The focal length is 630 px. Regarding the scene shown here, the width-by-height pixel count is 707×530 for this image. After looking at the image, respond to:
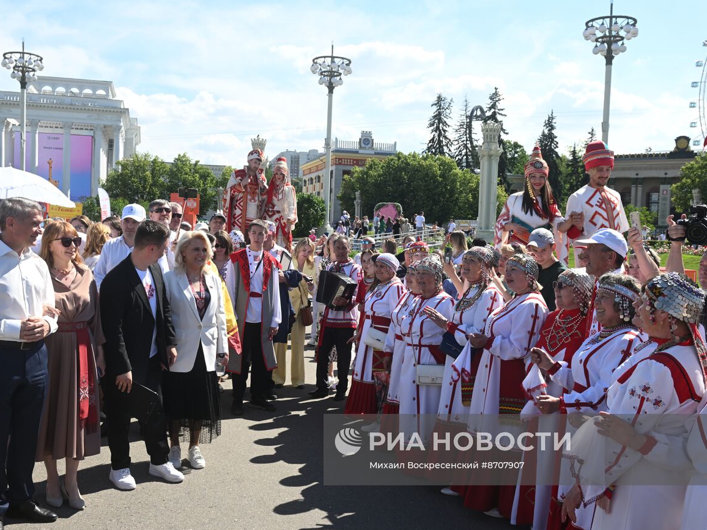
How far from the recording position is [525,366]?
15.2ft

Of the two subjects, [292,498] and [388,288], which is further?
[388,288]

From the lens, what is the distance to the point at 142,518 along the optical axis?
175 inches

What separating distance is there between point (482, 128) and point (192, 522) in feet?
98.4

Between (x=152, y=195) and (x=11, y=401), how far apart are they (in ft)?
184

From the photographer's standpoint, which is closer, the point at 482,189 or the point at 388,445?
the point at 388,445

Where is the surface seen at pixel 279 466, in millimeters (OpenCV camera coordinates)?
(-666, 1821, 5676)

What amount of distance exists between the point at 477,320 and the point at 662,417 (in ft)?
7.05

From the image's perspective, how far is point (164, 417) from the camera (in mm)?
5174

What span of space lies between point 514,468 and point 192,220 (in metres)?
7.27

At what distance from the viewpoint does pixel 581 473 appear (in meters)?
3.24

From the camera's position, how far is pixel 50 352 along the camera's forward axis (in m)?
4.43

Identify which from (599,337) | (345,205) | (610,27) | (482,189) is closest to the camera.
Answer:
(599,337)

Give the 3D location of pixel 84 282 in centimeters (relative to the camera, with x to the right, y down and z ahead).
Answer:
(-203, 13, 467)

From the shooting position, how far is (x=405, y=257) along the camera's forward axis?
366 inches

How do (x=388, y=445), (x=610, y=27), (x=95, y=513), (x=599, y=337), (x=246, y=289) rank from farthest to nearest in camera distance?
(x=610, y=27) → (x=246, y=289) → (x=388, y=445) → (x=95, y=513) → (x=599, y=337)

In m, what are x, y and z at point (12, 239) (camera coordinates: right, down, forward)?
(-2.24, -0.17, 4.04)

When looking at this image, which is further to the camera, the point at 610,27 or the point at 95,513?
the point at 610,27

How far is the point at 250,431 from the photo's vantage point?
22.0ft

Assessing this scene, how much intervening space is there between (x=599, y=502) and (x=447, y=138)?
79.8m

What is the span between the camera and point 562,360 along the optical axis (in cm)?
408

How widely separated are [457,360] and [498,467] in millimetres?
821

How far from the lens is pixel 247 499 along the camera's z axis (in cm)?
491
